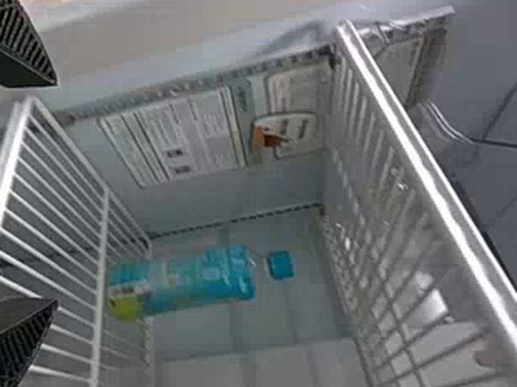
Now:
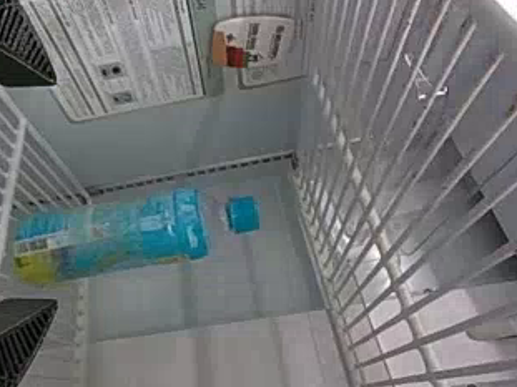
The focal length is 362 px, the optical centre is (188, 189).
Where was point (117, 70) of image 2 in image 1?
[179, 152]
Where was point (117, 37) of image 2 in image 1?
[181, 132]
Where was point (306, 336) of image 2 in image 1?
[337, 360]
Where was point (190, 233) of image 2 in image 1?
[241, 282]
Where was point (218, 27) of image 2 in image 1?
[257, 122]
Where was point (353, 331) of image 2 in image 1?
[375, 356]
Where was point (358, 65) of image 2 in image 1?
[362, 164]
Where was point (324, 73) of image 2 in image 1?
[340, 151]
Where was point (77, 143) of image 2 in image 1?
[144, 202]
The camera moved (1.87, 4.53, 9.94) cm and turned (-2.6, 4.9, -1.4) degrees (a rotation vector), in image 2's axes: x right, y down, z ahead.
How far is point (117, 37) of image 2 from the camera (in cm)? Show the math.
Match in image 1: (181, 132)
Lens distortion: small
Corrected for the turn = (181, 132) rotated by (2.6, -4.9, 1.4) degrees = (151, 114)
Parallax in y = 114 - 37 = 77 px
Pixels from centre = 114 - 189 = -75 px
Depth = (focal length * move down - pixels from centre * move ahead) / parallax = (362 * 4.53 - (-75) * 9.94) / 77 = (1639.86 - (-745.5)) / 77 = 2385.36 / 77 = 31.0 cm
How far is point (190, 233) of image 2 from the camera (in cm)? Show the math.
Match in image 1: (241, 282)
Lens distortion: small
Corrected for the turn = (241, 282) rotated by (2.6, -4.9, 1.4) degrees = (207, 265)
Parallax in y = 265 - 233 = 32 px
Pixels from centre = 265 - 189 = 76 px
Depth = (focal length * move down - pixels from centre * move ahead) / parallax = (362 * 4.53 - 76 * 9.94) / 32 = (1639.86 - 755.44) / 32 = 884.42 / 32 = 27.6 cm
